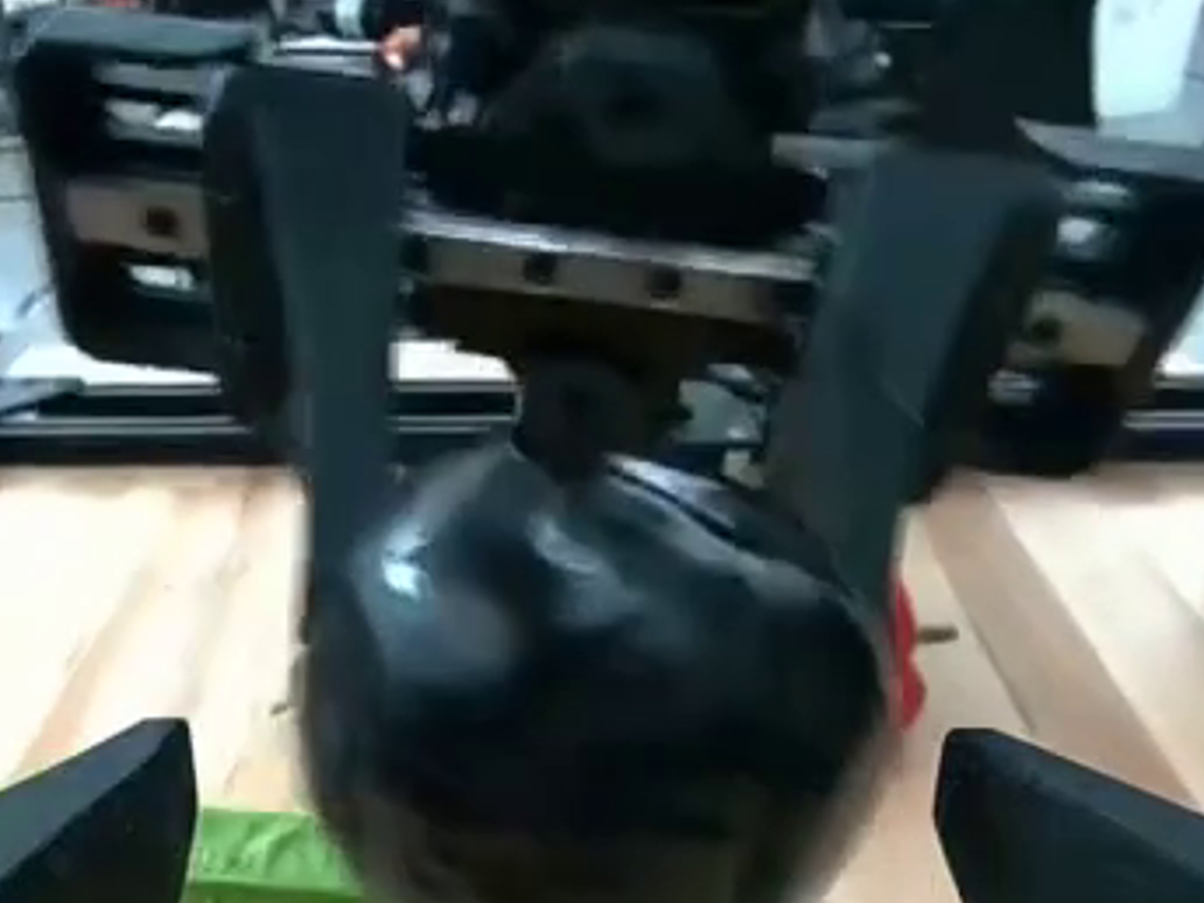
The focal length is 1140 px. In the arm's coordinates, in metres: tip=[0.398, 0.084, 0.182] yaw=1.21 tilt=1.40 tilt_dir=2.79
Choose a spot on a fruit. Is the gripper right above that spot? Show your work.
Fruit: at (586, 733)
Where the gripper would land: (594, 780)
Gap right in the image ≈ -0.001 m
Gap up in the image ≈ -0.004 m
Image right, in the arm's axes = (cos(yaw), sin(yaw)) = (cos(1.21), sin(1.21)) = (0.353, 0.936)
Image up, in the arm's axes = (-sin(yaw), cos(yaw)) = (-0.936, 0.353)
Move = gap right * image right + gap up * image up = -0.001 * (0.353, 0.936) + (-0.004) * (-0.936, 0.353) = (0.003, -0.002) m
Target = tip + move = (0.398, 0.084) + (0.003, -0.002) = (0.401, 0.082) m
Length of the move = sqrt(0.003^2 + (-0.002)^2) = 0.004 m
Lined up (within 0.02 m)? 0.004 < 0.02, so yes
